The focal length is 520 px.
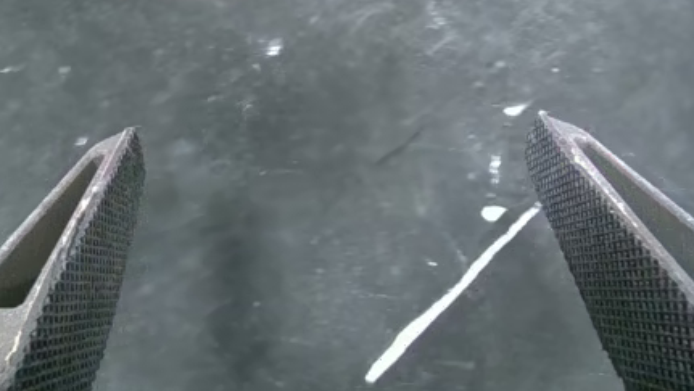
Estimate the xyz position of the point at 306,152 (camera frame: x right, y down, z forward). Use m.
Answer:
(-0.015, -0.016, 0.193)

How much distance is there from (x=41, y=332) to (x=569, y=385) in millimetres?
194

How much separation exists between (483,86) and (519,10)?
0.043 m

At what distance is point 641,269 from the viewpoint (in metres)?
0.084

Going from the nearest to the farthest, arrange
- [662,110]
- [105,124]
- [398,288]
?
1. [105,124]
2. [398,288]
3. [662,110]

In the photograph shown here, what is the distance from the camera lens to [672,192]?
24.2 cm

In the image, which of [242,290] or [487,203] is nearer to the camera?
[242,290]

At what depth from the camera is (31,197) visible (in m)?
0.161

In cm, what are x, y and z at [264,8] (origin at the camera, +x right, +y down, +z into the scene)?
(-3.2, -7.3, 19.6)

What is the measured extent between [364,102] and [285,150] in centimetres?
3.8

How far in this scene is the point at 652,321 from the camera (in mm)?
83

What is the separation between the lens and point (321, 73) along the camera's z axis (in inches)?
7.85

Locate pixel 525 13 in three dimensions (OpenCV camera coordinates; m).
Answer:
(0.079, -0.081, 0.234)

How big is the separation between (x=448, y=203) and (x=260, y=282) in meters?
0.079

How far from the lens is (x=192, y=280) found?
17.3 cm

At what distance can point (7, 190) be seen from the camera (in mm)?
159

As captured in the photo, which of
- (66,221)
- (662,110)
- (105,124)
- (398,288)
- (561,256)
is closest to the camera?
(66,221)

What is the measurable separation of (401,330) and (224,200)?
7.9 centimetres

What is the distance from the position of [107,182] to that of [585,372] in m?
0.192

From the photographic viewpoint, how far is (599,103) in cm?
23.8

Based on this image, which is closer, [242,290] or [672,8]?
[242,290]

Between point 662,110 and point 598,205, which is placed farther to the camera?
point 662,110

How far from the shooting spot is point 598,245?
9.6cm
